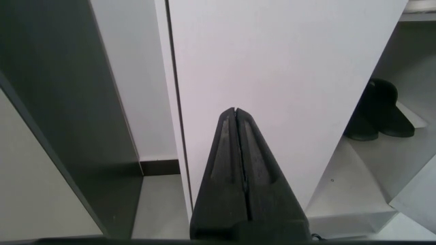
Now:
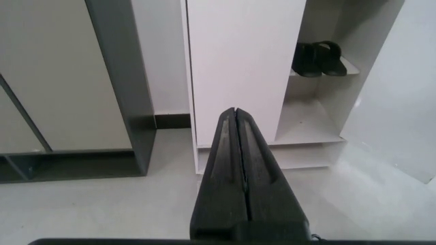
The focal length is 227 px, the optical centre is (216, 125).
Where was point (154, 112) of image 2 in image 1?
[140, 158]
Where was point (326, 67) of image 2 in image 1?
[380, 124]
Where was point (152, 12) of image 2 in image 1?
[130, 38]
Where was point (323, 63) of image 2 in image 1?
[374, 115]
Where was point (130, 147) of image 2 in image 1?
[98, 232]
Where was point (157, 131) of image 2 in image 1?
[145, 178]
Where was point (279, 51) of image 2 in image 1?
[326, 115]
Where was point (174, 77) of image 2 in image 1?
[164, 118]
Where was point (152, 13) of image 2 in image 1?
[130, 39]
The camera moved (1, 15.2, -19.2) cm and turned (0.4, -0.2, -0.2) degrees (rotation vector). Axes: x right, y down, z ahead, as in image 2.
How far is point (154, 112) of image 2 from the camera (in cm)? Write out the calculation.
Same point in image 1: (140, 158)
Lens distortion: small
With the camera's turn undone = (140, 158) rotated by (-0.4, 0.2, 0.2) degrees = (141, 159)
Shift in y = 159 - 112 = 47 px
Pixels from centre = 159 - 125 = 34 px
Depth = (focal length * move down - pixels from centre * move ahead) / shift = (227 * 15.2 - 34 * (-19.2)) / 47 = (3450.4 - (-652.8)) / 47 = 4103.2 / 47 = 87.3 cm
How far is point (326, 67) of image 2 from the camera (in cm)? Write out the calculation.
Same point in image 1: (380, 124)
Lens distortion: small
With the camera's turn undone = (380, 124) rotated by (-0.4, 0.2, 0.2) degrees = (381, 126)
Shift in y = 126 - 67 = 59 px
Pixels from centre = 126 - 125 = 1 px
Depth = (focal length * move down - pixels from centre * move ahead) / shift = (227 * 15.2 - 1 * (-19.2)) / 59 = (3450.4 - (-19.2)) / 59 = 3469.6 / 59 = 58.8 cm
